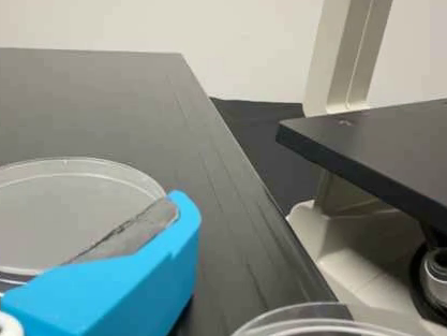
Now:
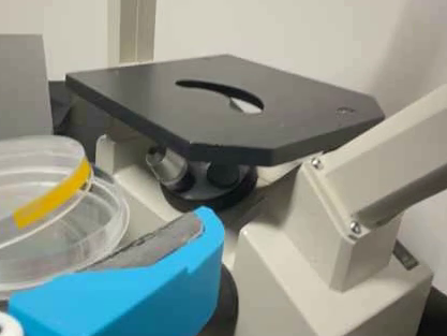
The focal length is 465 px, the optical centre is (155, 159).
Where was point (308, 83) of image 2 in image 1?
out of view
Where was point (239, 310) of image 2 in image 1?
out of view
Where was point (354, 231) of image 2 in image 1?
out of view
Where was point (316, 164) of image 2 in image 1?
out of view
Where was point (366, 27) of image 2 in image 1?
out of view
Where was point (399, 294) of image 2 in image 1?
out of view
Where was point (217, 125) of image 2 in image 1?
out of view
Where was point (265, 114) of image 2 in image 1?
out of view
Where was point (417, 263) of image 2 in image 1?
out of view
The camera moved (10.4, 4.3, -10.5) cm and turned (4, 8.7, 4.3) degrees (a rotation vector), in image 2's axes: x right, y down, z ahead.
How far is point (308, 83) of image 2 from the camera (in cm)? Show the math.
Match in image 1: out of view, so can't triangulate
Depth by eye: about 36.8 cm
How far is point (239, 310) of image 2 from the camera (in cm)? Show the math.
Match in image 1: out of view, so can't triangulate
Depth by eye: about 29.5 cm
